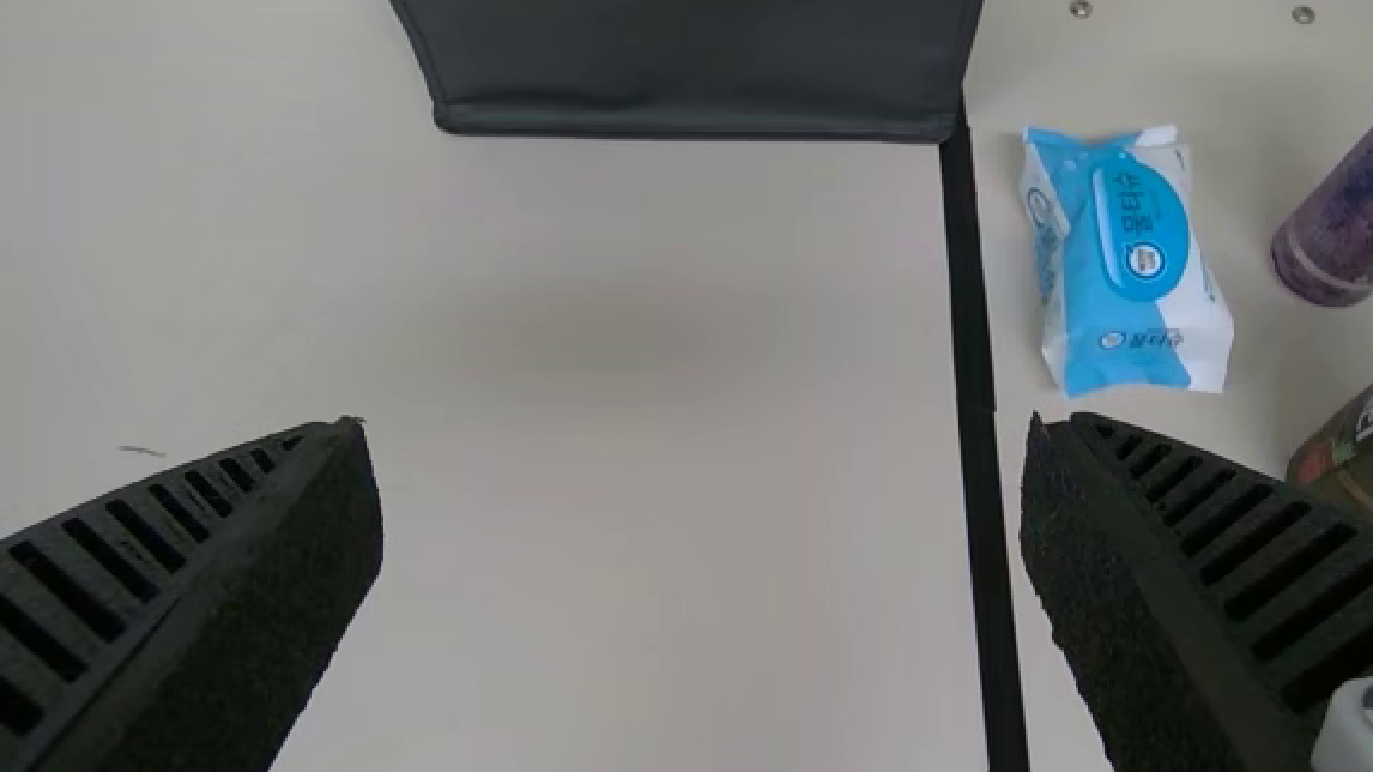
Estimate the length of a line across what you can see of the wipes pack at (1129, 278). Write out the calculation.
True span ~ 12.5 cm
Edge pixels: (1111, 141), (1143, 381)
Span in pixels = sqrt((1143 - 1111)**2 + (381 - 141)**2) = 242 px
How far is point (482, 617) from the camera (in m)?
0.427
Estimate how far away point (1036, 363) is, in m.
0.484
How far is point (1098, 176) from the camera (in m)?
0.461
